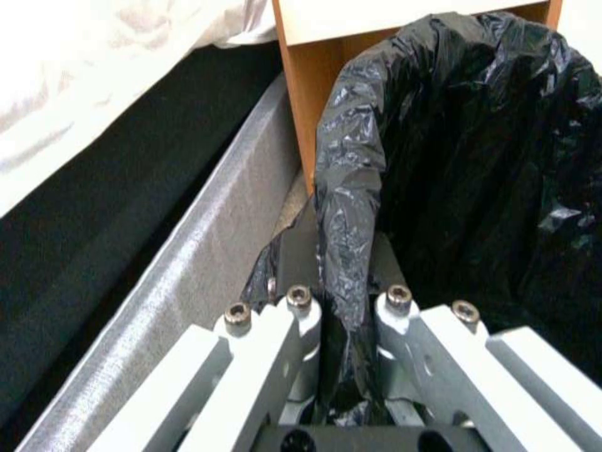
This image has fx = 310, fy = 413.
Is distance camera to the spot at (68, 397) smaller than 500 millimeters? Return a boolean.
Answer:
true
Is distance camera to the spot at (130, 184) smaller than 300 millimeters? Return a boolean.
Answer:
false
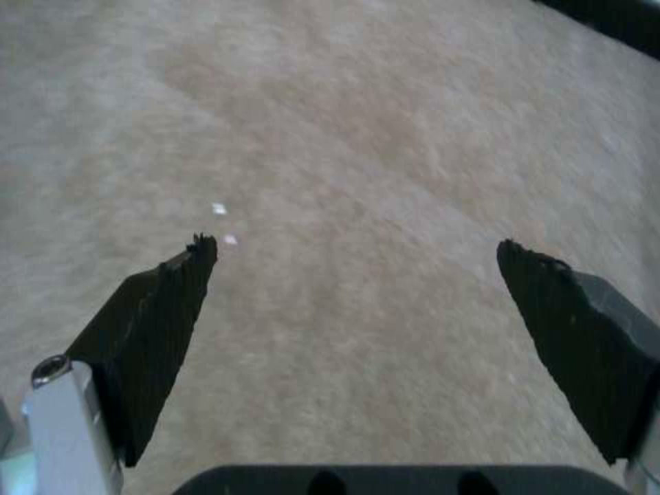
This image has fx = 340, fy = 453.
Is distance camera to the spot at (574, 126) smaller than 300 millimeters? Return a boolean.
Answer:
false
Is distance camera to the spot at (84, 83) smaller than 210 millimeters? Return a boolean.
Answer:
false
